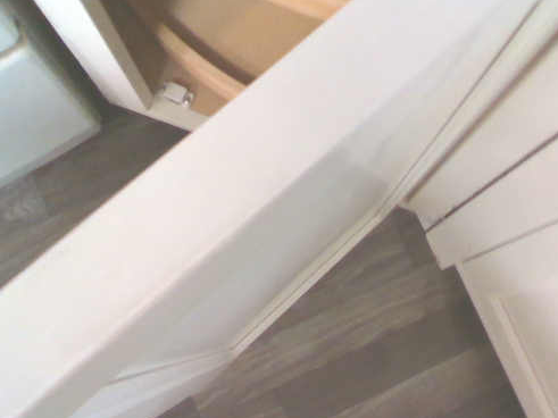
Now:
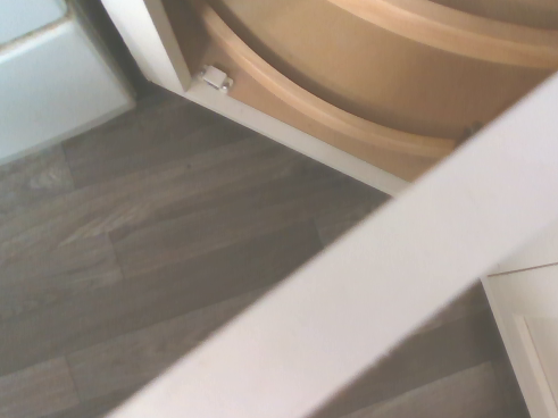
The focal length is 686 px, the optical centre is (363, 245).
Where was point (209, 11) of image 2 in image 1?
[163, 28]
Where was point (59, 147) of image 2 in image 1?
[30, 176]
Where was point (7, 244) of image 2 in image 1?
out of view
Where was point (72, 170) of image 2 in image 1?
[44, 198]
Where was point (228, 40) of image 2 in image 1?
[184, 54]
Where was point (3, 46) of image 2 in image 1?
out of view
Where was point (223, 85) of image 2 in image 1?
[184, 100]
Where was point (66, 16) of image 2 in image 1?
[19, 43]
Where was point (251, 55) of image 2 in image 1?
[207, 66]
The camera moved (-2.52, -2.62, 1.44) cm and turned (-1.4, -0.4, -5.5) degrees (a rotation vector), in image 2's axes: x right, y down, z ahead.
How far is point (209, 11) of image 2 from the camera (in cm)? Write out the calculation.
Match in image 1: (163, 28)
Lens distortion: small
Corrected for the turn = (163, 28) rotated by (1.4, 0.4, 5.5) degrees = (189, -8)
Shift in x = 189 - 209 = -20 px
Pixels from centre = 189 - 363 = -174 px
Depth = (focal length * move right - pixels from centre * move ahead) / shift = (686 * (-2.52) - (-174) * 1.44) / (-20) = (-1728.72 - (-250.56)) / (-20) = -1478.16 / (-20) = 73.9 cm
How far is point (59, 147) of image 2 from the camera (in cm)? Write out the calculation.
Match in image 1: (30, 176)
Lens distortion: small
Corrected for the turn = (30, 176) rotated by (1.4, 0.4, 5.5) degrees = (44, 128)
Shift in y = 128 - 147 = -19 px
Pixels from centre = 128 - 245 = -117 px
Depth = (focal length * move down - pixels from centre * move ahead) / shift = (686 * (-2.62) - (-117) * 1.44) / (-19) = (-1797.32 - (-168.48)) / (-19) = -1628.84 / (-19) = 85.7 cm
